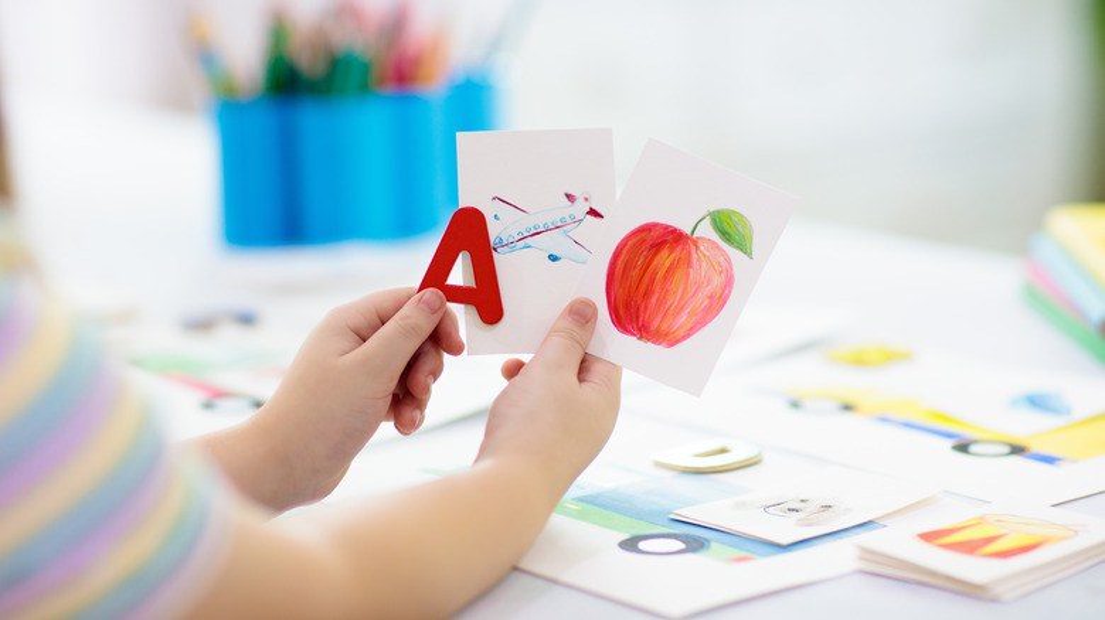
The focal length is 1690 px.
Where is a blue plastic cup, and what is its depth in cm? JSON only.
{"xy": [257, 171], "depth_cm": 108.5}
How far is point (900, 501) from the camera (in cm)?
65.8
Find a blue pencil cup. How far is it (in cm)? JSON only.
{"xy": [346, 163], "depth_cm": 109.5}
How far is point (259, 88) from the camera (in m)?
1.097
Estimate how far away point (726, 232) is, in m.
0.695
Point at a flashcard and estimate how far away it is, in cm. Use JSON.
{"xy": [808, 507], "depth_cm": 65.8}
